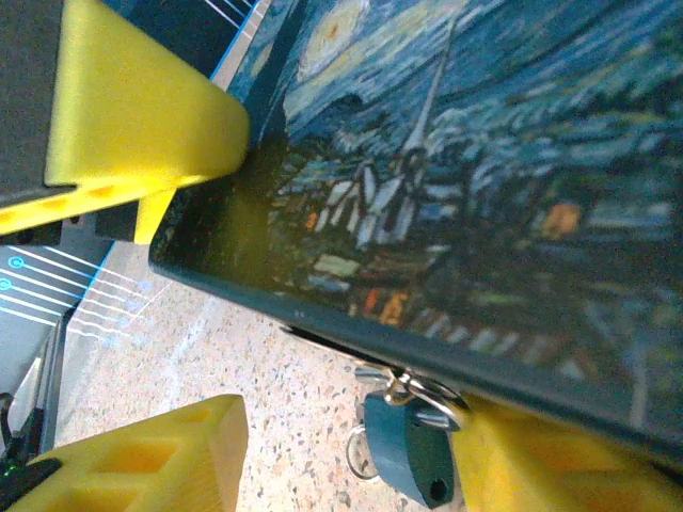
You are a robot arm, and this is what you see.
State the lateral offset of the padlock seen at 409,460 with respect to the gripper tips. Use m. 0.014 m to the right
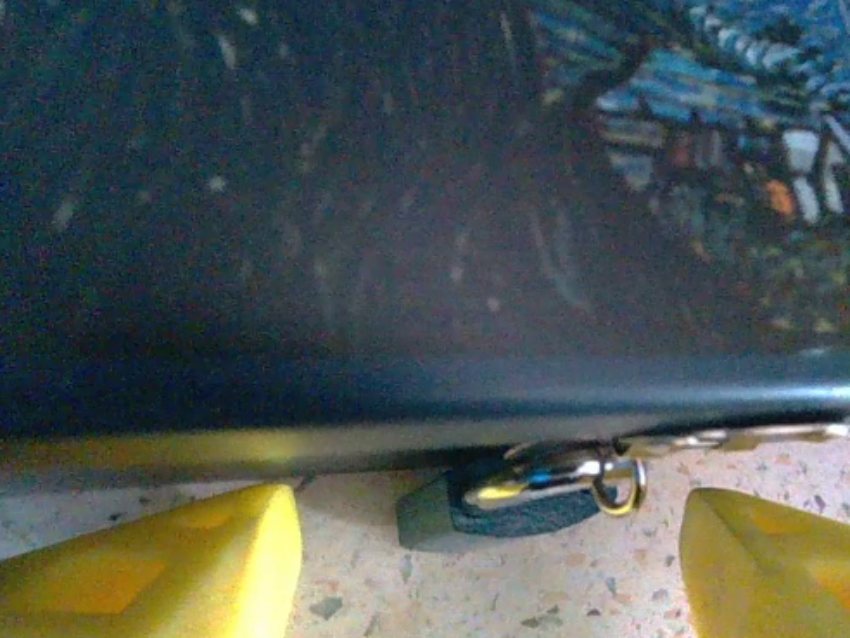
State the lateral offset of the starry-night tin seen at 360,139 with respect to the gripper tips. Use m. 0.007 m to the left
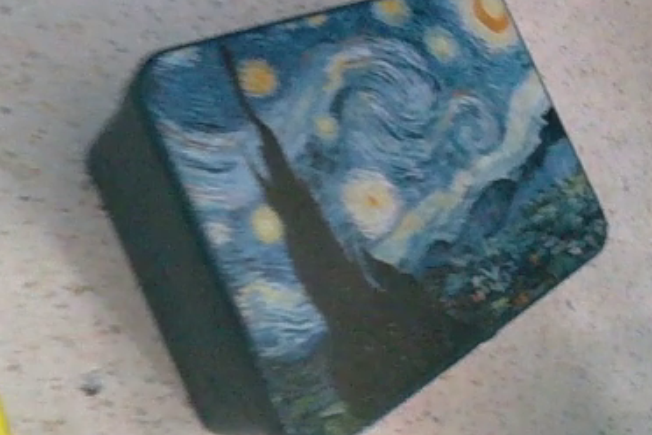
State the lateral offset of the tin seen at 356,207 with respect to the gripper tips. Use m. 0.008 m to the right
